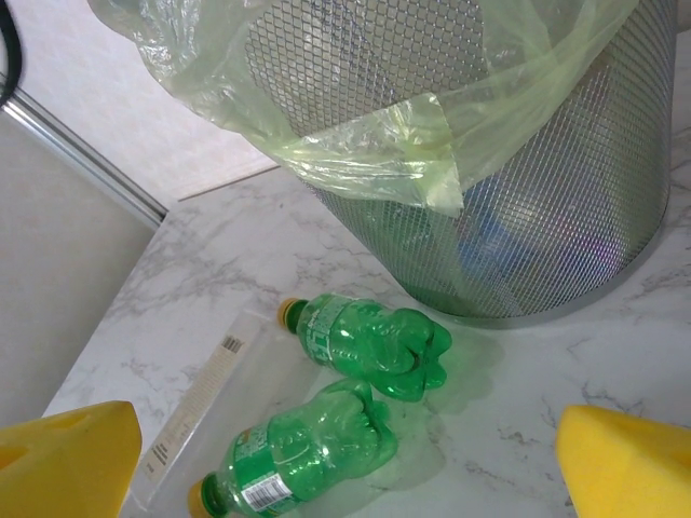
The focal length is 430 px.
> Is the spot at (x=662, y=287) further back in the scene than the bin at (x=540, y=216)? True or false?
True
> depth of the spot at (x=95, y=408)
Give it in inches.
In camera coordinates, the spot at (x=95, y=408) has a depth of 3.4 in.
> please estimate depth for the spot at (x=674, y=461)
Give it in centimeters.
The spot at (x=674, y=461) appears at a camera distance of 6.6 cm.
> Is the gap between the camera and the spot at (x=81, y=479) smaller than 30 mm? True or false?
False
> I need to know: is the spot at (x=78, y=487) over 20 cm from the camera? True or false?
False
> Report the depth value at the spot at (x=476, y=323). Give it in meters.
Relative to the camera, the spot at (x=476, y=323) sits at a depth of 0.305 m.
